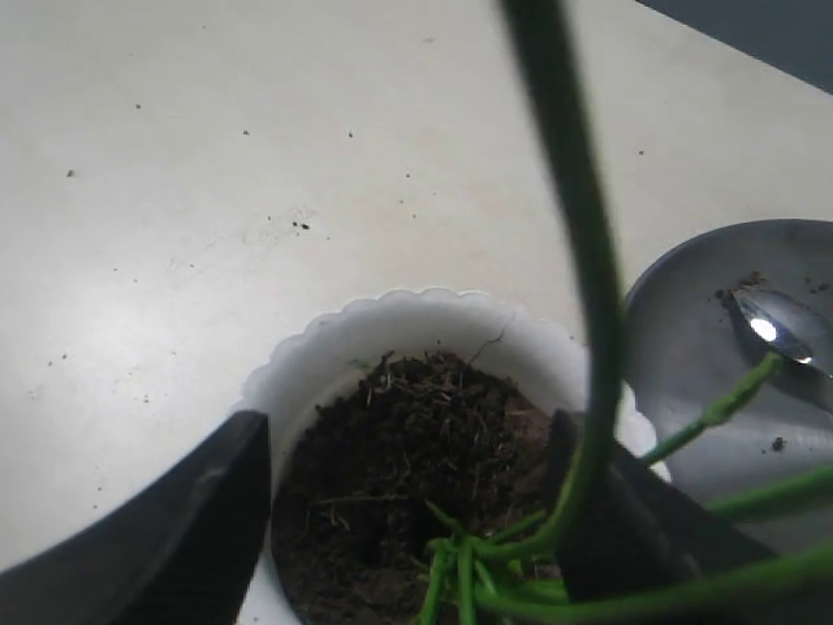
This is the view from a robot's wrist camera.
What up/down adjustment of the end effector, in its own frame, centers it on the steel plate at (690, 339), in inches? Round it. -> It's 2 inches down in the gripper's frame.
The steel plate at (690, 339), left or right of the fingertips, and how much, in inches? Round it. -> Close to 5 inches to the right.
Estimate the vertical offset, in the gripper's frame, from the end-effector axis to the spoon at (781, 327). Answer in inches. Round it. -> You'd move 2 inches down.
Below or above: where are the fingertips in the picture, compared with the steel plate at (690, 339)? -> In the picture, the fingertips are below the steel plate at (690, 339).
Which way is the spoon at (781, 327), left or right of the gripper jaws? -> Right for the spoon at (781, 327).
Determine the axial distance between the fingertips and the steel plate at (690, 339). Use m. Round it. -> The steel plate at (690, 339): 0.16 metres.
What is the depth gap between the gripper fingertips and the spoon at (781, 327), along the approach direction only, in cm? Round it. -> Approx. 16 centimetres.
